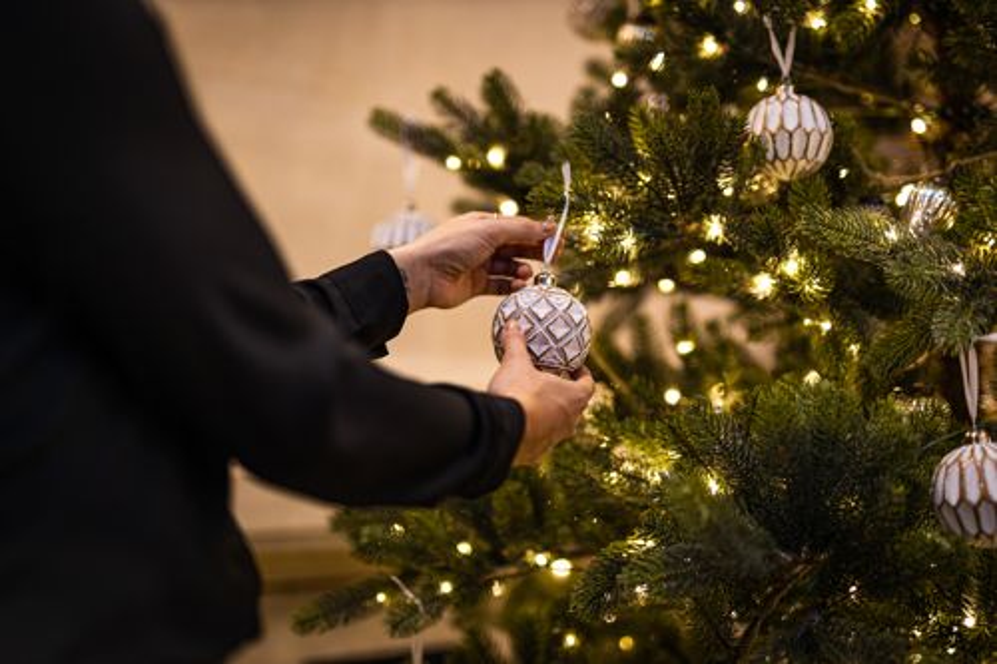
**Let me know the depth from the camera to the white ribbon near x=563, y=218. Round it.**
131 centimetres

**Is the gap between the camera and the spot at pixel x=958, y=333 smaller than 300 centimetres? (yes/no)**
Yes

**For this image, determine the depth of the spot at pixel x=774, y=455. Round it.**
122 centimetres

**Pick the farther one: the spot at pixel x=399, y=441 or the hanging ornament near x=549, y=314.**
The hanging ornament near x=549, y=314

